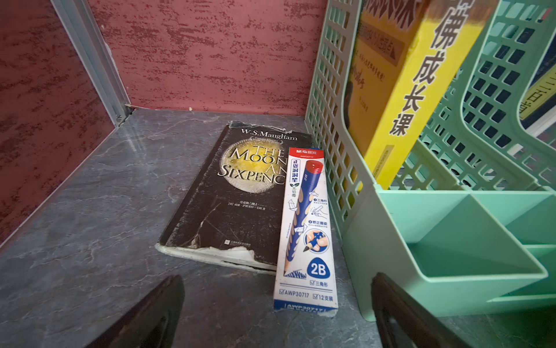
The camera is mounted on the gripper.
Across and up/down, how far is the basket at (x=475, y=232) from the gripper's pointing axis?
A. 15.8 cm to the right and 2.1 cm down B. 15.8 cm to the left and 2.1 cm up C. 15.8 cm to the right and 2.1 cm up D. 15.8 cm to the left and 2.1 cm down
A
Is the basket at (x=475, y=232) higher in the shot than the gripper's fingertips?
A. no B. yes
B
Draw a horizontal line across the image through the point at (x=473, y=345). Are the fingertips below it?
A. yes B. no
B
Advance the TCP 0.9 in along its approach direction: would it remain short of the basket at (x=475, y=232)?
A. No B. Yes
B
